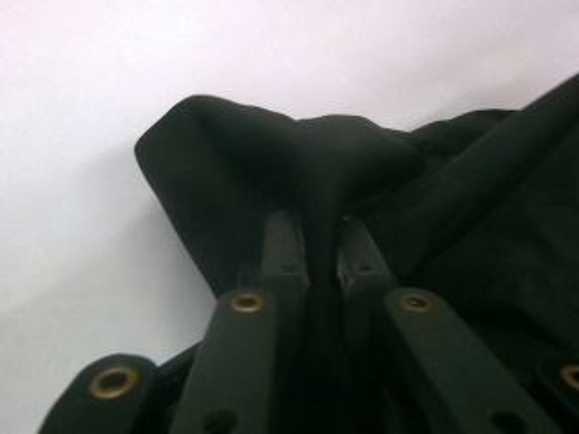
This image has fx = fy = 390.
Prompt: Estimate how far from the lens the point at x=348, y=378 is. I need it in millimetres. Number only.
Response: 80

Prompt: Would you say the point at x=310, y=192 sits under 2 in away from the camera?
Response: no

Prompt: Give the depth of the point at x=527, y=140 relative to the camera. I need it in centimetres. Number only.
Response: 17.6

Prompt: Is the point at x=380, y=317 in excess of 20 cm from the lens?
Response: no

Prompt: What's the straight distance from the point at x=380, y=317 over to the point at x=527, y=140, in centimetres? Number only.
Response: 14.5

